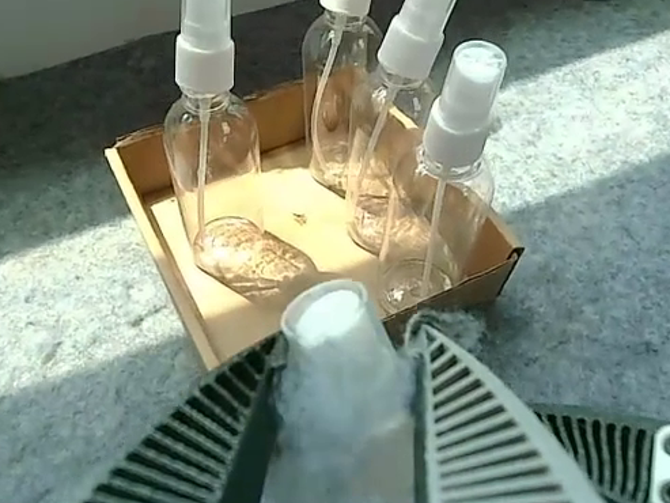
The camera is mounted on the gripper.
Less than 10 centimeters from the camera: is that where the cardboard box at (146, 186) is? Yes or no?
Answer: No
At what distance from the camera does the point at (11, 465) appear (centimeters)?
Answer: Approximately 24.7 centimeters.
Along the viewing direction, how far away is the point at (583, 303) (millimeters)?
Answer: Close to 298 millimeters.
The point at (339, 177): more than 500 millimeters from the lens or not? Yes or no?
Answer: No
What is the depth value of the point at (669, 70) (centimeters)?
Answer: Approximately 39.6 centimeters.
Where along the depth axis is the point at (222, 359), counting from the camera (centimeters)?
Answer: Depth: 27.5 centimeters.
